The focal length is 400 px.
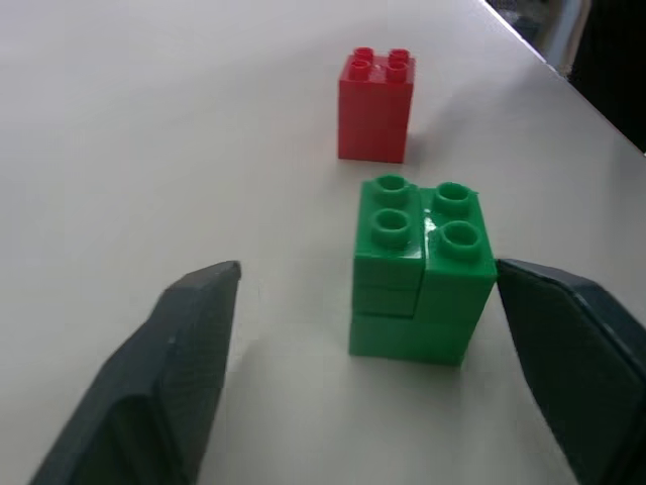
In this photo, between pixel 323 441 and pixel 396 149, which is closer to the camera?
pixel 323 441

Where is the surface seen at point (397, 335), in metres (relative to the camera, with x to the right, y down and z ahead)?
(0.019, 0.024, 0.102)

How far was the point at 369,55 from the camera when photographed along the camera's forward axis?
0.170m

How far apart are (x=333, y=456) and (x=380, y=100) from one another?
131 millimetres

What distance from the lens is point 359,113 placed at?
0.168 m

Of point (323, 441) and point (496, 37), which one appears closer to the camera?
point (323, 441)

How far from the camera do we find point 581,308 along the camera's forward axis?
6.8cm

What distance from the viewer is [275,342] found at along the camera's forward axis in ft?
0.376

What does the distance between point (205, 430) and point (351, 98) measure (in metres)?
0.135

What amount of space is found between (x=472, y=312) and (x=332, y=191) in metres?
0.092

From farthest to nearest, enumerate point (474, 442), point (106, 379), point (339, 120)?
point (339, 120), point (474, 442), point (106, 379)

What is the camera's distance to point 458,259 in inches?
3.47

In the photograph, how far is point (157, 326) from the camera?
0.065 meters

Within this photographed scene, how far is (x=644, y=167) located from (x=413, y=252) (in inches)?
6.46

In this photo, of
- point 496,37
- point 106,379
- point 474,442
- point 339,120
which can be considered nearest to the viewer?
point 106,379

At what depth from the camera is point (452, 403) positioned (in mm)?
101

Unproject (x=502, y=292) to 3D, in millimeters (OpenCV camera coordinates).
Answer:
(44, 12, 98)

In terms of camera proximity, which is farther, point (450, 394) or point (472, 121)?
point (472, 121)

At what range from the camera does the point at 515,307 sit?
0.091m

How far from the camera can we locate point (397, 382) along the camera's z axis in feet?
0.347

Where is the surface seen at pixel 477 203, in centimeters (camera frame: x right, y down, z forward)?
(4.0, -1.1, 10.3)

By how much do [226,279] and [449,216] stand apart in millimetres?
56

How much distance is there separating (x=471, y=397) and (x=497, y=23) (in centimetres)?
32.0
